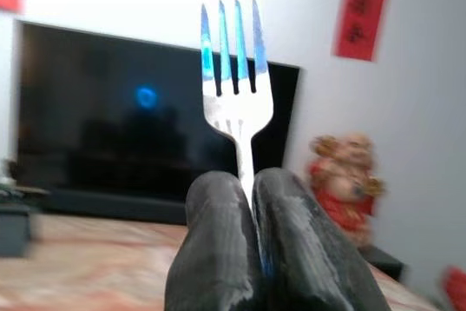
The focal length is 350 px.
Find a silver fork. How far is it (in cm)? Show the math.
Location: (240, 115)
Edges: (203, 106), (272, 97)
Size in pixels = sqrt((272 - 203)**2 + (106 - 97)**2) = 70 px
True size ~ 2.5 cm
Depth = focal length * true size / size in pixels = 350 * 2.5 / 70 = 12.5 cm
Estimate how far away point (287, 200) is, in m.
0.07
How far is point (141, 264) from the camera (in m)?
0.60
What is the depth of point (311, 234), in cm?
6.5
